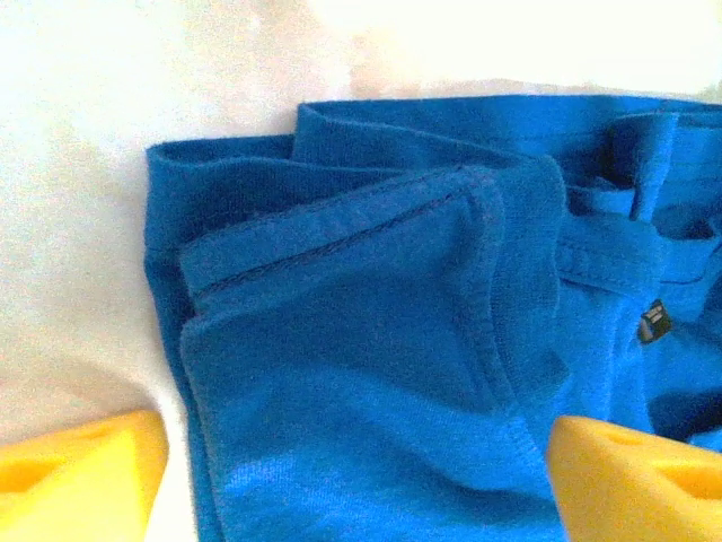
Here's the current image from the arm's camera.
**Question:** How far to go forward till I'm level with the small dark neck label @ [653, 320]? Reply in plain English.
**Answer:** In the pointing direction, the distance still to close between the jaws and the small dark neck label @ [653, 320] is 51 mm.

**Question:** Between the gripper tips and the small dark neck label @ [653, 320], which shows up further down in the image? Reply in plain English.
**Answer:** In the image, the gripper tips appear further down.

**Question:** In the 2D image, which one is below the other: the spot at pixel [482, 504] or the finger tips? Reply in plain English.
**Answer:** In the 2D image, the spot at pixel [482, 504] is below the finger tips.

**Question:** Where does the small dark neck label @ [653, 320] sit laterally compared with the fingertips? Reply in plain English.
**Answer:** The side-to-side move that centers the gripper on the small dark neck label @ [653, 320] is 95 mm to the right.

